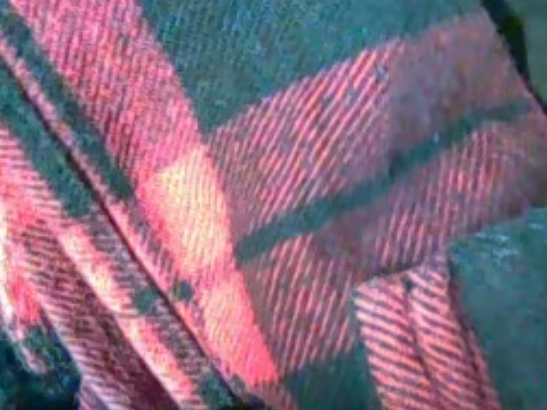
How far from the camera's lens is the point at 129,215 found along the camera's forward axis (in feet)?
0.310

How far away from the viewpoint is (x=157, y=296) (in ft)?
0.308

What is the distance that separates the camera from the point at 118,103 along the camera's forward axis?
0.094 m

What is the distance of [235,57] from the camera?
95 millimetres

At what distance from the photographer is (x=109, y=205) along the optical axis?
3.71 inches

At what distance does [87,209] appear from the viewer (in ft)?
0.307

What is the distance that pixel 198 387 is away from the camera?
3.64 inches

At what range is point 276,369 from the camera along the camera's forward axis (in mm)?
91
